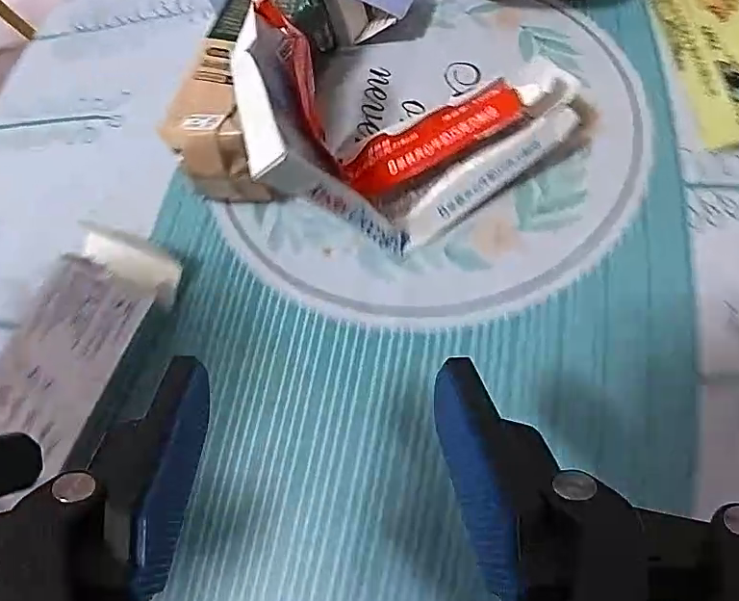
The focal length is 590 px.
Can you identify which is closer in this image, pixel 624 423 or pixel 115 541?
pixel 115 541

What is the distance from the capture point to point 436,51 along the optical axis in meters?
0.27

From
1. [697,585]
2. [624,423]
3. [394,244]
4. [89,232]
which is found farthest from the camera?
[89,232]

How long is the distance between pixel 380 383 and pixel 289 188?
79 millimetres

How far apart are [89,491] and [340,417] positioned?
5.39 inches

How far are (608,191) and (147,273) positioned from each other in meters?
0.19

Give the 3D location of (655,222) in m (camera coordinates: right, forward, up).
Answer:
(0.115, 0.216, 0.028)

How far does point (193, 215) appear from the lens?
10.23 inches

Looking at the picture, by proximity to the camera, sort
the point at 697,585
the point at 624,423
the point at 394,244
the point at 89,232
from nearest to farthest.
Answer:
the point at 697,585
the point at 624,423
the point at 394,244
the point at 89,232

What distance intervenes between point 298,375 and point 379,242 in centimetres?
6.1

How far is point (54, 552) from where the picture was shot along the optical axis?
0.07 meters

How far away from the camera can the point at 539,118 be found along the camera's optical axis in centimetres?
22.7

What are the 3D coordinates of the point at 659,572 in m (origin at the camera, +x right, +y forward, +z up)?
(0.044, 0.074, -0.041)

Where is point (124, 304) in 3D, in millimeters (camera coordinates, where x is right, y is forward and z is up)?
(-97, 223, -3)

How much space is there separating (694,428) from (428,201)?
13.3 cm

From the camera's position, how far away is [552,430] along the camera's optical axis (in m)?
0.19

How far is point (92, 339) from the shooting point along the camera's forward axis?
0.716ft

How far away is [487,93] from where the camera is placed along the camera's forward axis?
0.734ft

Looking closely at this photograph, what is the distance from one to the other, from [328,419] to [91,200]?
17.1 cm

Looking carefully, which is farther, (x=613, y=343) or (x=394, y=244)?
(x=394, y=244)

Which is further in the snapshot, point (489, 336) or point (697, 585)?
point (489, 336)

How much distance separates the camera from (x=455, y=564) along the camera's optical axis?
0.598ft

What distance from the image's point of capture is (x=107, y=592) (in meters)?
0.07
